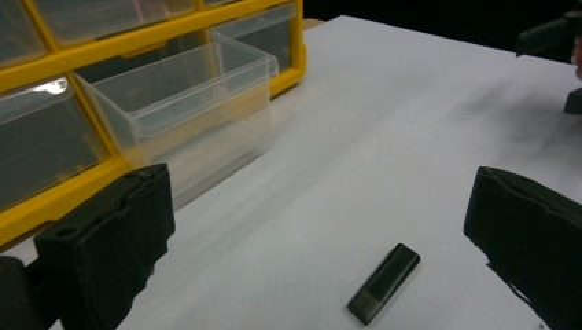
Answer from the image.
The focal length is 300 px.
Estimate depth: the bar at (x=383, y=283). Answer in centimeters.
19.4 cm
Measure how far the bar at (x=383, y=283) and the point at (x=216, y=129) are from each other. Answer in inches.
6.5 in
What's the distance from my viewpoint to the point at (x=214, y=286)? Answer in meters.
0.203 m
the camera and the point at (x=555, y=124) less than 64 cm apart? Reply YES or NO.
YES
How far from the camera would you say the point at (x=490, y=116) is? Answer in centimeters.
34.6 cm
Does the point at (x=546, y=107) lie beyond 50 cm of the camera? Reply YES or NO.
NO
